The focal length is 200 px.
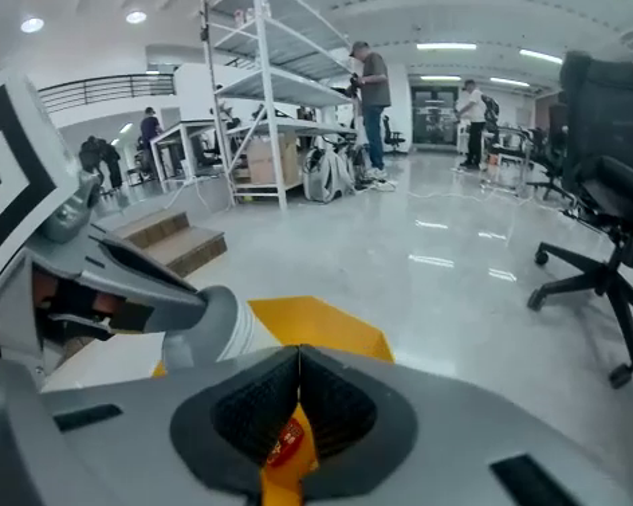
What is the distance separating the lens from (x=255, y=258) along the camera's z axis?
0.905 m

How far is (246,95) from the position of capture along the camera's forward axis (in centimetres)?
147.9

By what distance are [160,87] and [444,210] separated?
8260 mm

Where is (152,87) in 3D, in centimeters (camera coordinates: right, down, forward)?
(-507.4, -524.9, 401.8)

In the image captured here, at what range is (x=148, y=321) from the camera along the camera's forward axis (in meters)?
0.099

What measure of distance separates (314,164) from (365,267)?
40.69 inches

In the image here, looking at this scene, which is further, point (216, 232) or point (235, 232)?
point (235, 232)

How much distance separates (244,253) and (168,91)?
7769mm

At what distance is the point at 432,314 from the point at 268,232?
35.97 inches

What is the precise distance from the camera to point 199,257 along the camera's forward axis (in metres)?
0.848

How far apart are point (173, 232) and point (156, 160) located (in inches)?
113.63

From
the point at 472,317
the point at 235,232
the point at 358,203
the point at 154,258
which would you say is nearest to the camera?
the point at 472,317

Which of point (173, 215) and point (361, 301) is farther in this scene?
point (173, 215)

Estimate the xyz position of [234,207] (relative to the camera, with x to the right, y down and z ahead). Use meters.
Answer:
(-0.743, -0.414, 1.701)

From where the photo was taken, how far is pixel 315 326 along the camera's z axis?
0.248m

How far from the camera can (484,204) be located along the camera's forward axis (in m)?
1.328

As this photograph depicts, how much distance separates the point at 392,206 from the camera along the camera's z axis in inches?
54.55

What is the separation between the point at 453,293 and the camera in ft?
1.982

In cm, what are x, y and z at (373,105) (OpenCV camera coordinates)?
(66.5, -164.1, 192.7)

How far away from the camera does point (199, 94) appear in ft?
14.720

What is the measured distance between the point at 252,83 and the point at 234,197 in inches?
38.47

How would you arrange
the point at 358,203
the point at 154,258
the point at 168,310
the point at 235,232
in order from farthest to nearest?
the point at 358,203
the point at 235,232
the point at 154,258
the point at 168,310
